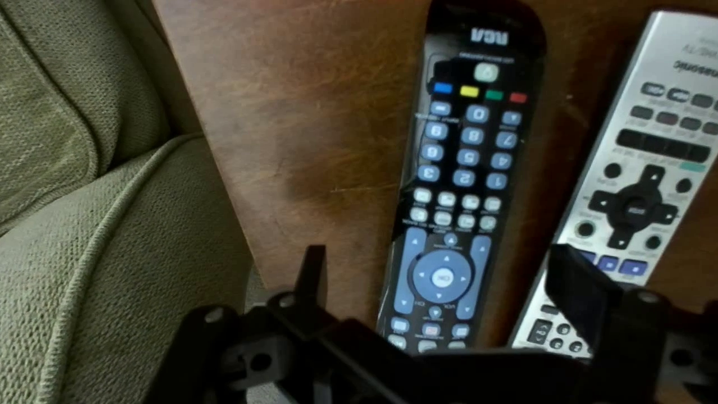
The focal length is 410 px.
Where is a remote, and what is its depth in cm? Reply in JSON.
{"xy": [484, 42], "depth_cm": 15.3}
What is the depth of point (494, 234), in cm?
17.8
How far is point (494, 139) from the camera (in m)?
0.164
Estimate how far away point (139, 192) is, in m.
0.310
